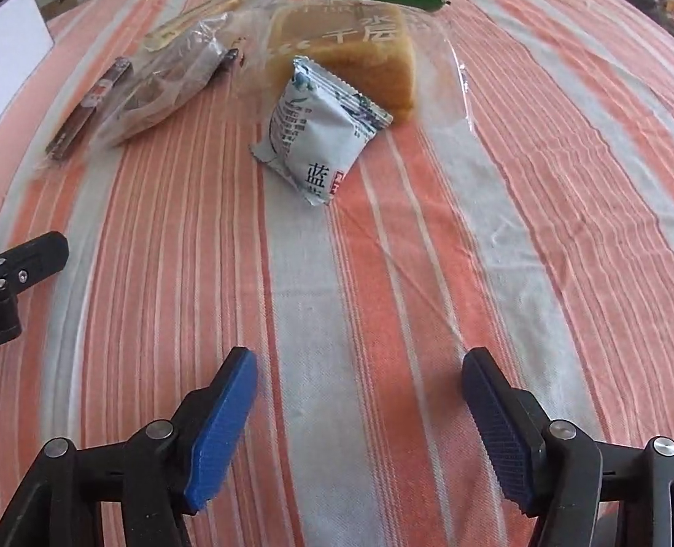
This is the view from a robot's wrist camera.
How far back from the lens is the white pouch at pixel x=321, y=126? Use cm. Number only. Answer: 14.2
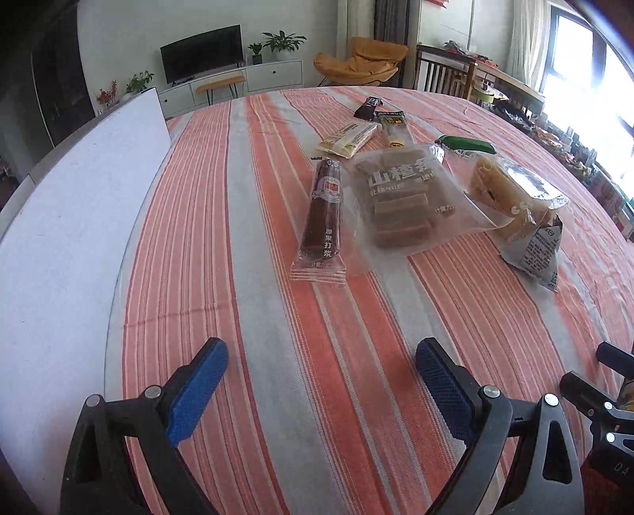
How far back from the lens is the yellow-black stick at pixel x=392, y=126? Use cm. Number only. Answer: 25.2
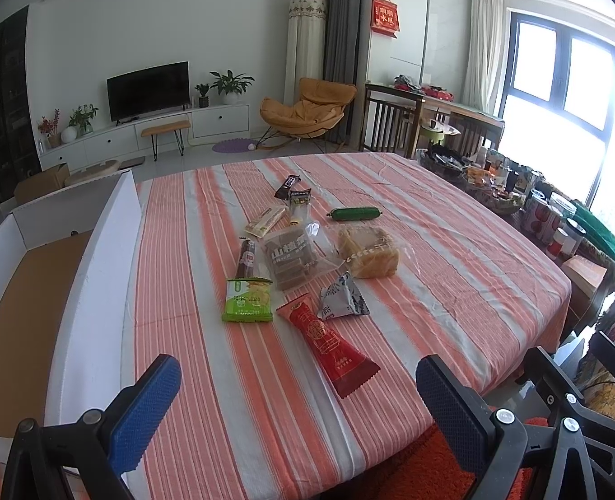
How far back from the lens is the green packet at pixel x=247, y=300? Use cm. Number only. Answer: 30.9
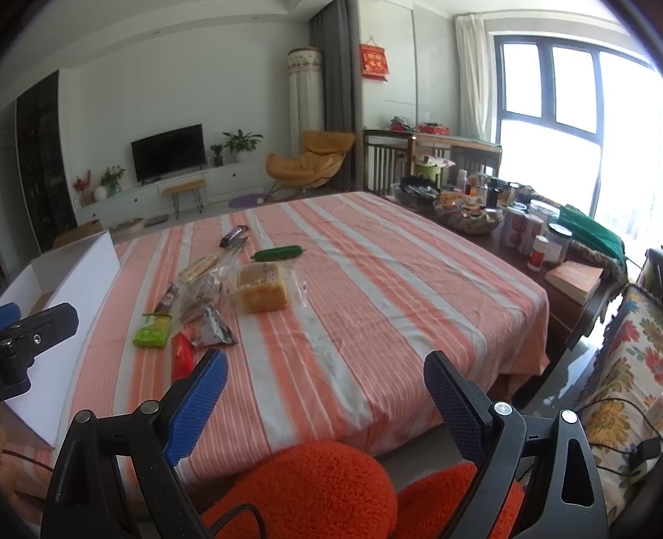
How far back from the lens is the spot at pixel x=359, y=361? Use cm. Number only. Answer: 29.5
